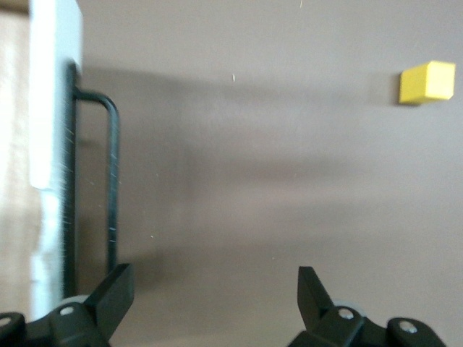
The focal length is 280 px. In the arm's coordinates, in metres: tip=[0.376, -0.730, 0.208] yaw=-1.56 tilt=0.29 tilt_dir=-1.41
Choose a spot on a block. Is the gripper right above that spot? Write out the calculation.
Block: pixel (428, 82)
Spot straight below the gripper: (181, 217)
Gap right in the picture ~ 0.353 m
Gap up in the picture ~ 0.181 m
Picture right, in the arm's axes = (cos(yaw), sin(yaw)) = (cos(-1.56), sin(-1.56)) = (0.011, -1.000)
Picture up, in the arm's axes = (-sin(yaw), cos(yaw)) = (1.000, 0.011)
Move = gap right * picture right + gap up * picture up = 0.353 * (0.011, -1.000) + 0.181 * (1.000, 0.011) = (0.185, -0.351) m
New position = tip + move = (0.376, -0.730) + (0.185, -0.351) = (0.561, -1.081) m
Length of the move = sqrt(0.185**2 + (-0.351)**2) = 0.397 m
Lined up (within 0.02 m)? 0.397 >= 0.02, so no
